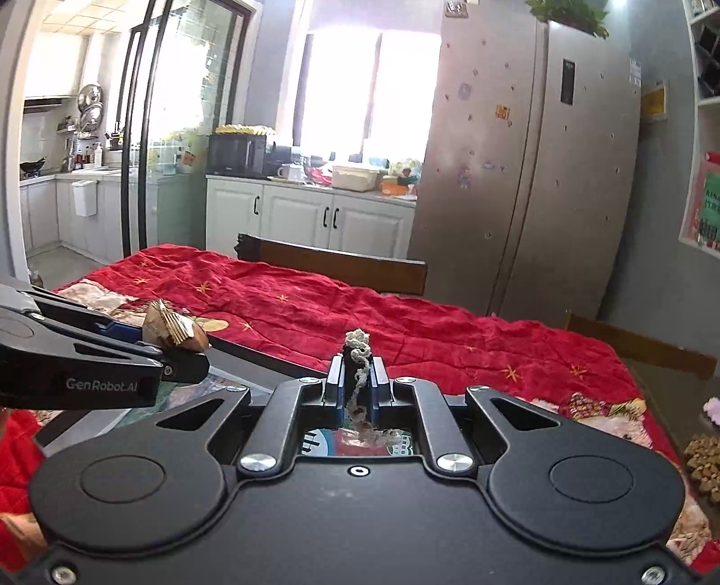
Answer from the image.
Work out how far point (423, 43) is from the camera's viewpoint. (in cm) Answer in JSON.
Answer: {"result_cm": 174.3}
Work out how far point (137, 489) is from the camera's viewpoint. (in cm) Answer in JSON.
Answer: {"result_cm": 4.0}
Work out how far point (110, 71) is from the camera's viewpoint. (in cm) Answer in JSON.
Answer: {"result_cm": 240.5}
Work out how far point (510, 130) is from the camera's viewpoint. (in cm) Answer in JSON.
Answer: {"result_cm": 111.1}
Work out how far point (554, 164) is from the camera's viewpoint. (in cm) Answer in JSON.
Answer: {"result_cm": 109.9}
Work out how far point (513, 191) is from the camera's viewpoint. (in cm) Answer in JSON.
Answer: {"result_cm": 118.3}
